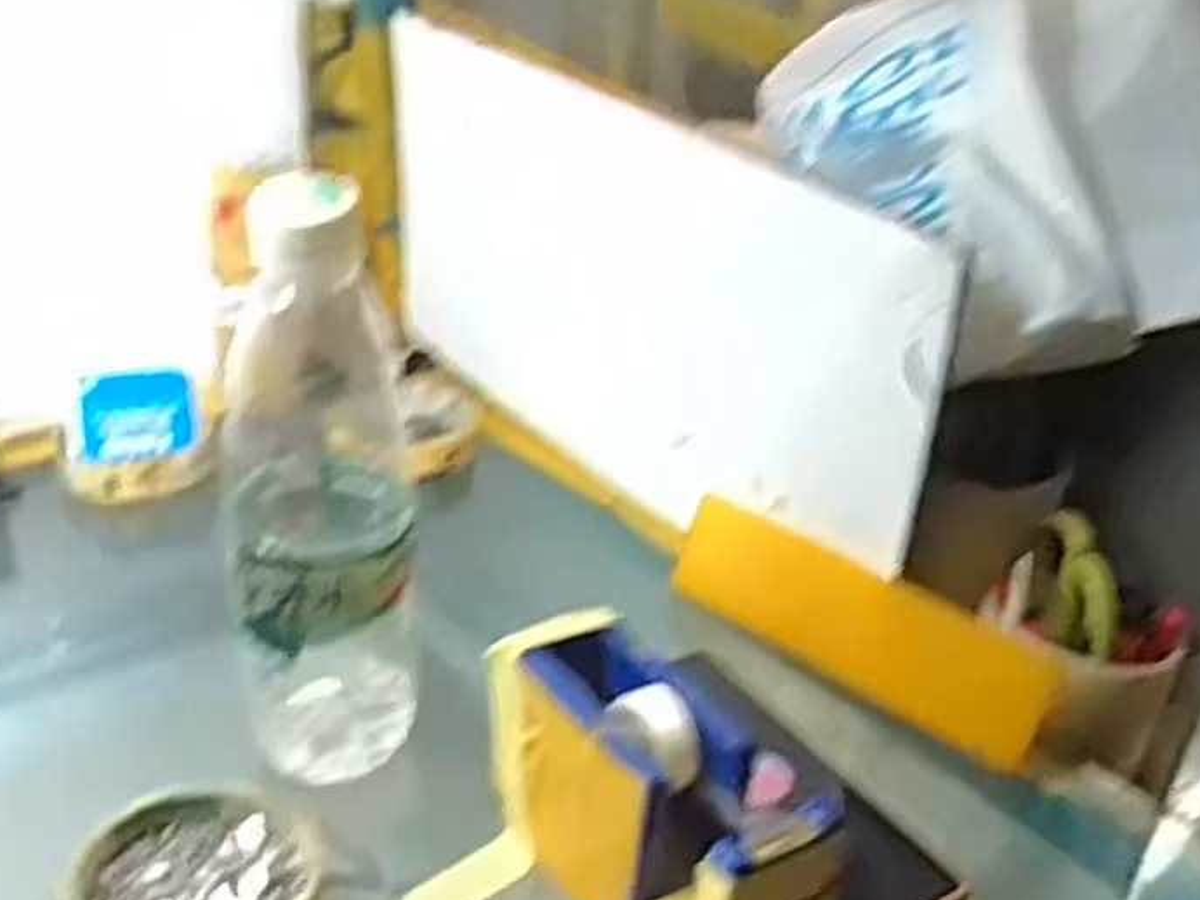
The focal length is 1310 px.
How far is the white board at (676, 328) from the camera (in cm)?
65.7
